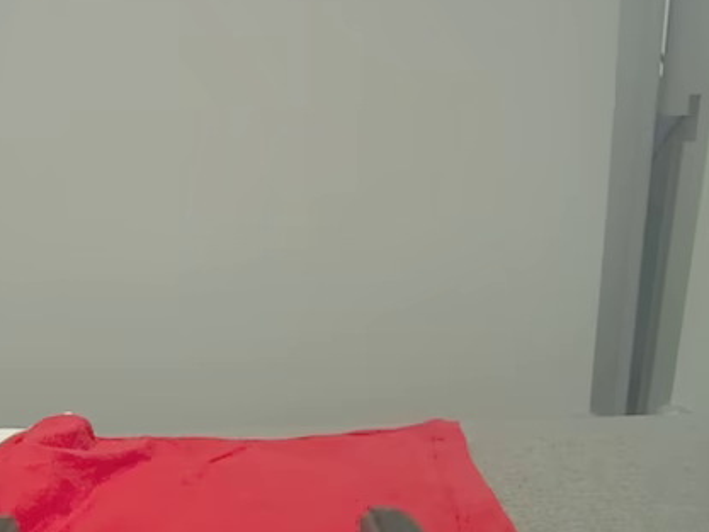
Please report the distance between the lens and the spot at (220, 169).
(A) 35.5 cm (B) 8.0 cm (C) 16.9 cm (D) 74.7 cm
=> D
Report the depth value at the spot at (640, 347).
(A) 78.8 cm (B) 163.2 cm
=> A
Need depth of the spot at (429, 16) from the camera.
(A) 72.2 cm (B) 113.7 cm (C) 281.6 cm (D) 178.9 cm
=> A
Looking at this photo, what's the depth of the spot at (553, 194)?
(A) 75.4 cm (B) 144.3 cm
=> A
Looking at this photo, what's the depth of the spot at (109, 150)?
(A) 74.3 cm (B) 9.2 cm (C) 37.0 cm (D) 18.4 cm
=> A
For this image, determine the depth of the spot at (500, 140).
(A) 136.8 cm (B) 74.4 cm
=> B
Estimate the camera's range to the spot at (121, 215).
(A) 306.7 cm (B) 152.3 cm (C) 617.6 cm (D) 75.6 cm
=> D
